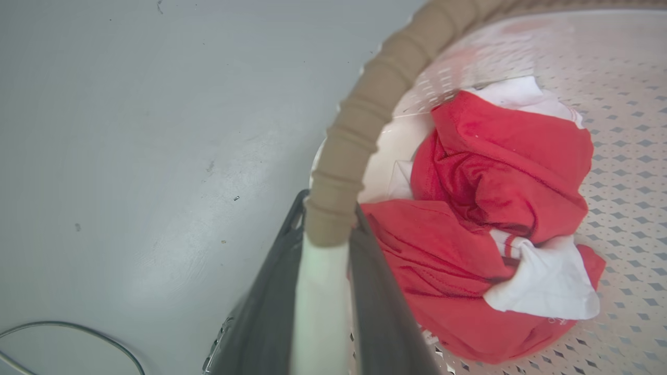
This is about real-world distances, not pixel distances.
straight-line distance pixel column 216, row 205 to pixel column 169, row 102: 0.192 metres
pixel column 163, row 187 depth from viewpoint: 0.431 metres
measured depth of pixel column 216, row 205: 0.444 metres
